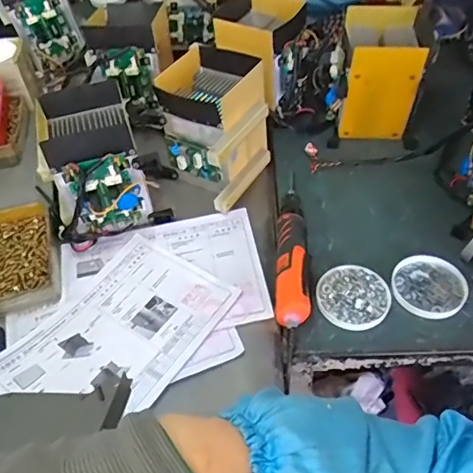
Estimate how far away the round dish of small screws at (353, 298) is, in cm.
70.4
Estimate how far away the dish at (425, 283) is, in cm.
71.8
